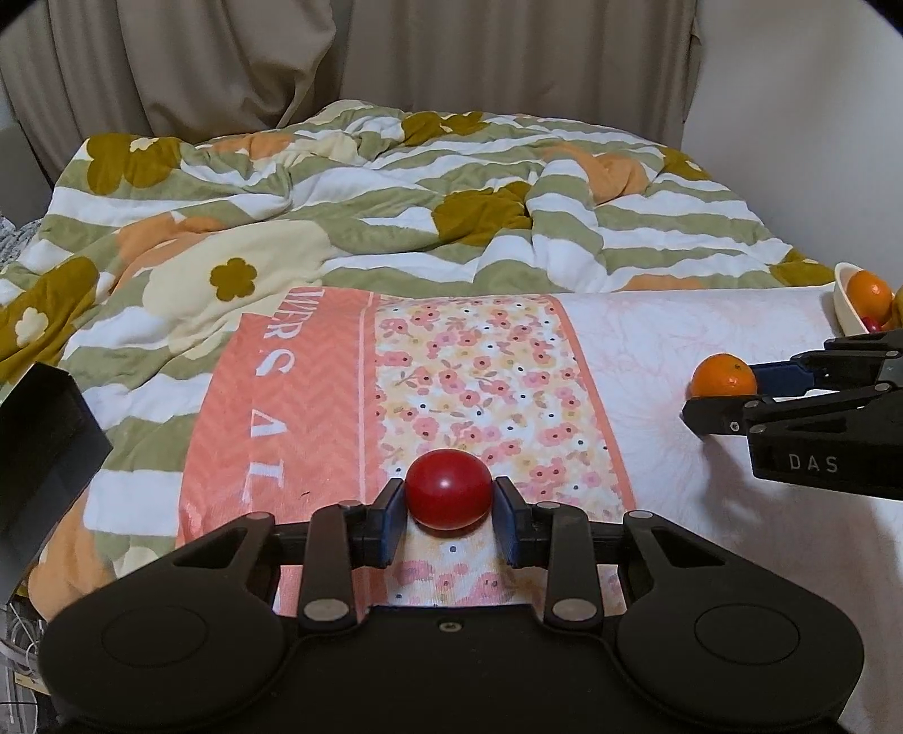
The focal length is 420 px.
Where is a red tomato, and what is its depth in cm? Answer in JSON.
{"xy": [446, 483], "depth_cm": 14.4}
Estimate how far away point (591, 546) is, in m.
0.084
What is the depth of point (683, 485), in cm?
17.4
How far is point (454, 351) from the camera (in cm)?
21.6
